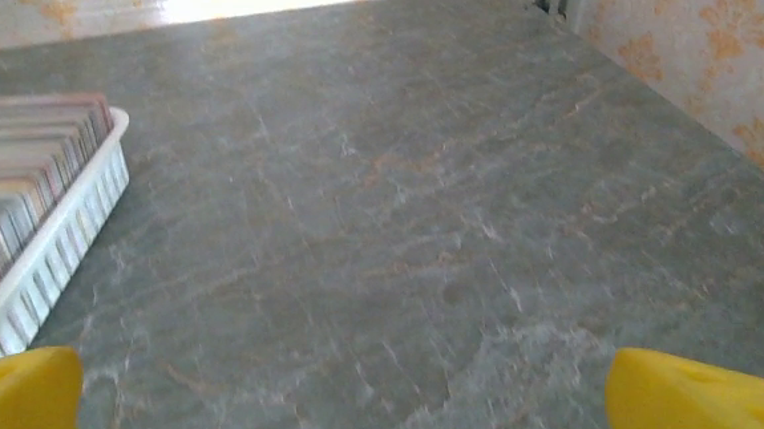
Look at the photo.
<question>Would moving the gripper 56 millimetres in its pointing direction leave it still before the white tray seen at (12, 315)? Return JSON.</question>
<answer>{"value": true}</answer>
<question>To center the gripper on the white tray, go left or right? Return JSON.</question>
<answer>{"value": "left"}</answer>
